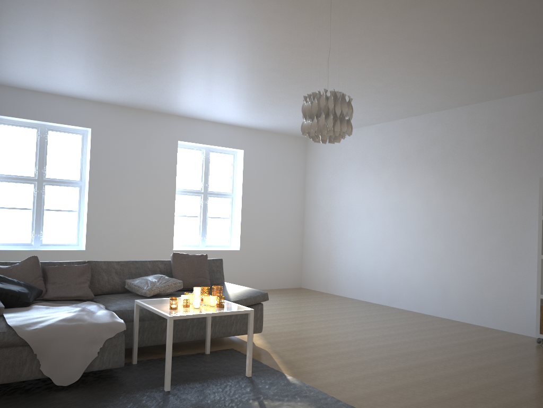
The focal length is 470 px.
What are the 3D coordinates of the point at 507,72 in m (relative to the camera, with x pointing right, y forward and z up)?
(2.41, 4.80, 1.42)

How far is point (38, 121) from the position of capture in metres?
6.28

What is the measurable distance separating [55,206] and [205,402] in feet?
15.3

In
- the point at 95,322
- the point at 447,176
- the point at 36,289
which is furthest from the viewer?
the point at 447,176

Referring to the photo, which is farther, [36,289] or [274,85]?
[274,85]

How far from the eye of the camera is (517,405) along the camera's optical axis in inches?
125

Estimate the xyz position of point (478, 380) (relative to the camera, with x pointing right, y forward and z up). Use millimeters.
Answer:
(1609, 3654, -1312)

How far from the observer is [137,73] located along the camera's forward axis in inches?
208

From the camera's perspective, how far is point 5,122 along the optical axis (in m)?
6.24

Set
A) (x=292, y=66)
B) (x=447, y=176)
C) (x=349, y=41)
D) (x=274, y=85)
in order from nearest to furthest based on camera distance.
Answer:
(x=349, y=41), (x=292, y=66), (x=274, y=85), (x=447, y=176)

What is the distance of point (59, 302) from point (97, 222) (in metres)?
2.93

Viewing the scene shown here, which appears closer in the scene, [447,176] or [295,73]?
[295,73]

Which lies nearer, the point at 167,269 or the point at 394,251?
the point at 167,269

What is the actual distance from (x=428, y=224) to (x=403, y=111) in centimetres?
161

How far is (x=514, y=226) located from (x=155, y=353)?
4253 millimetres

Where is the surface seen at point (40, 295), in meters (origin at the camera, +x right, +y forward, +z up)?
(-1.88, 3.82, -0.68)

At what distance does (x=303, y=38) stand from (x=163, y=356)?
2992mm

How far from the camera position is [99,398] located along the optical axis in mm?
2975

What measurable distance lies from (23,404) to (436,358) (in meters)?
3.30

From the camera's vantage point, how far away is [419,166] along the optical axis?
22.0 ft

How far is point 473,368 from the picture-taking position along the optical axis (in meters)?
3.98

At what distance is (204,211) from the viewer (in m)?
7.87

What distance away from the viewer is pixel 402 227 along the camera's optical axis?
6891 millimetres
